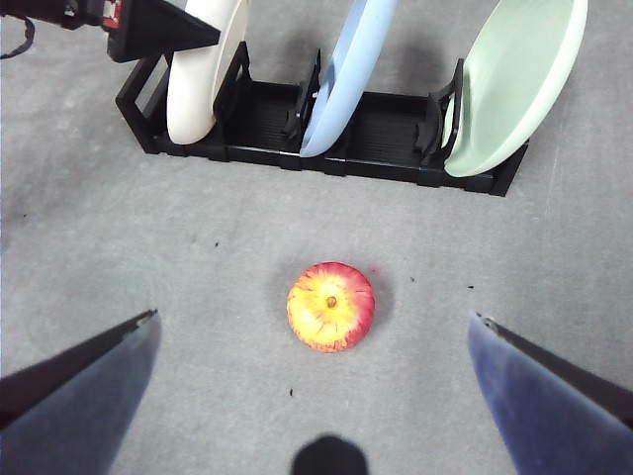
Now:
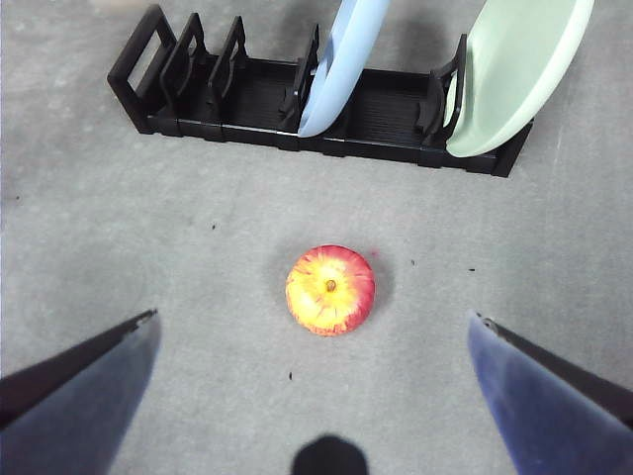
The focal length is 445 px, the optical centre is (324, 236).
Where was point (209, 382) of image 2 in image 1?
[210, 398]
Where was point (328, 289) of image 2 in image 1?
[329, 305]
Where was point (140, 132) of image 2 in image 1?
[147, 151]
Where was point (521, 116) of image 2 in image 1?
[516, 137]
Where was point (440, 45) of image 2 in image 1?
[438, 68]
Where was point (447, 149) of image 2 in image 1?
[445, 169]
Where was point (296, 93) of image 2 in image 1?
[298, 115]
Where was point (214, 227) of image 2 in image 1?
[217, 244]
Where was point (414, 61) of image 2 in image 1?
[413, 84]
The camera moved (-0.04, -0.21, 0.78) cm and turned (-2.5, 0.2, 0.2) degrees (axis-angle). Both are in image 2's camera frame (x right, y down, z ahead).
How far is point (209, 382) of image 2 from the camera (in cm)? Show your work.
Match in image 1: (210, 398)
Lens distortion: small
Corrected for the turn = (210, 398) rotated by (2.5, -0.2, -0.2) degrees = (211, 377)
Parallax in y = 377 - 382 = -5 px, too small to triangulate
Depth by eye ≈ 37.2 cm
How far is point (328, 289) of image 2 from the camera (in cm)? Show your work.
Match in image 1: (329, 305)
Lens distortion: small
Corrected for the turn = (329, 305) rotated by (2.5, -0.2, -0.2) degrees = (328, 285)
Parallax in y = 285 - 289 = -4 px, too small to triangulate
Depth by eye ≈ 34.0 cm
